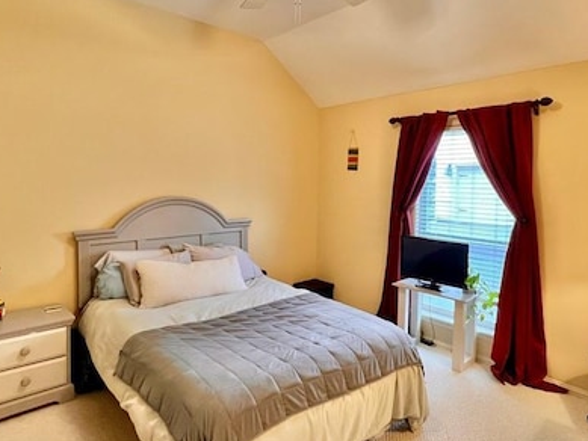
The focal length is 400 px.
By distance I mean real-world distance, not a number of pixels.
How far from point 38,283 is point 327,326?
2081 mm

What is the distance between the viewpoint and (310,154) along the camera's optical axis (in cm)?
454

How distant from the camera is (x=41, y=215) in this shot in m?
2.86

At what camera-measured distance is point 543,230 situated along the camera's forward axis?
9.87ft

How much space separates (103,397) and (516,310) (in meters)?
3.03

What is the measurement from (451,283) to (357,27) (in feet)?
7.30

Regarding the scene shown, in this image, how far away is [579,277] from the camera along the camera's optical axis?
2869 millimetres

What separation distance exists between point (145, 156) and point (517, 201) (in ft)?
9.72

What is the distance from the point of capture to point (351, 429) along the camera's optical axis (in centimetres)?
209

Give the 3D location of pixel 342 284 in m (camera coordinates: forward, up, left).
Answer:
(4.48, -0.69, -0.53)

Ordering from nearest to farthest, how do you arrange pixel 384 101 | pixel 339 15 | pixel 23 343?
pixel 23 343 < pixel 339 15 < pixel 384 101

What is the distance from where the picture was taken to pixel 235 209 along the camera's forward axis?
393cm

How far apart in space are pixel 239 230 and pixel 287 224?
0.67 metres

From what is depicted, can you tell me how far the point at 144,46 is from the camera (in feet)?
10.4

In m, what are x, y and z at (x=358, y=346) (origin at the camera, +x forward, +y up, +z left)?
(2.21, -0.67, -0.35)

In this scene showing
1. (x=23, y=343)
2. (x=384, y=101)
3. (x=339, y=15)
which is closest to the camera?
(x=23, y=343)

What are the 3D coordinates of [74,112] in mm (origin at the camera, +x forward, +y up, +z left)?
(2935, 818, 1639)

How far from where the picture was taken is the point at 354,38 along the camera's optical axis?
333cm

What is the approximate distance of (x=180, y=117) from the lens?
11.4 feet

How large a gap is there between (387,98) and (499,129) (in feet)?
3.81

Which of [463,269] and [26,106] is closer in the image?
[26,106]

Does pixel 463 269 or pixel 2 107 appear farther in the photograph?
pixel 463 269

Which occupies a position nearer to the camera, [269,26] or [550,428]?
[550,428]
